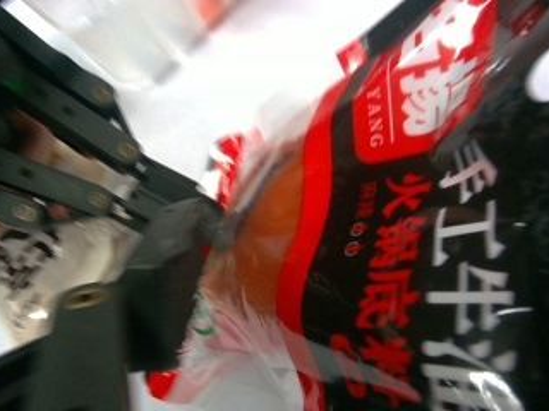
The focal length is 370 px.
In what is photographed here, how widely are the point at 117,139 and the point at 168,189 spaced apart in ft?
0.09

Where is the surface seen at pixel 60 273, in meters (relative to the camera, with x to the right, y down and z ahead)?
(-0.099, 0.031, 0.171)

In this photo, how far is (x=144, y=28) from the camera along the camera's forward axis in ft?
0.65

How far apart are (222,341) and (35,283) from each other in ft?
0.34

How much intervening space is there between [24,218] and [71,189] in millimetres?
17

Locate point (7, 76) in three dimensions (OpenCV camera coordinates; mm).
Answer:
(-87, -42, 120)

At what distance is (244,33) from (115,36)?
7.1 cm

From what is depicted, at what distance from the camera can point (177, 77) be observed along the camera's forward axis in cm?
22.2

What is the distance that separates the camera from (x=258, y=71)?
0.655ft

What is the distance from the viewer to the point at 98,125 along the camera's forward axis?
13.5 cm

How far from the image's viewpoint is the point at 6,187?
4.76 inches

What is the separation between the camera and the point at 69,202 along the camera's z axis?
0.416 feet

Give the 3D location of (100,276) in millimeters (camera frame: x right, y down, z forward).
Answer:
(-77, 32, 164)

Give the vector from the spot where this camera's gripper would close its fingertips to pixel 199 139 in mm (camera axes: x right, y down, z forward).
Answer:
(-46, -41, 80)

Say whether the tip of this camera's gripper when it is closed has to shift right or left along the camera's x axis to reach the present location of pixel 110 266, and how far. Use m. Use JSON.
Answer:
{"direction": "left", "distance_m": 0.081}

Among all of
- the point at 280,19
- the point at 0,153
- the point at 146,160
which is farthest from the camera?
the point at 280,19

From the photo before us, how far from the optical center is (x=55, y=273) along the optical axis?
172 mm

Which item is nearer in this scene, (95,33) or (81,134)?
(81,134)

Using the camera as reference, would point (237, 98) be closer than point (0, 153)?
No

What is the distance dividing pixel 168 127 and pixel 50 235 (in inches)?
3.20

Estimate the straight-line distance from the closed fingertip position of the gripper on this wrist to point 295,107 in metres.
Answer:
0.09

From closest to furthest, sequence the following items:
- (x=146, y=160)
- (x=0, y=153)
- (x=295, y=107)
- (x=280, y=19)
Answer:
1. (x=0, y=153)
2. (x=146, y=160)
3. (x=295, y=107)
4. (x=280, y=19)

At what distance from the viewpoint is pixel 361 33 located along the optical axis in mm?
185

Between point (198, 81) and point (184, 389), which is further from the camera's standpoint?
point (198, 81)

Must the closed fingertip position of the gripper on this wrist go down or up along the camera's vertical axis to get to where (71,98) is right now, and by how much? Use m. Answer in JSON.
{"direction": "up", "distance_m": 0.044}

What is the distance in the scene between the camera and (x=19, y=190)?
123 mm

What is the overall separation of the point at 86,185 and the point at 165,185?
0.03 m
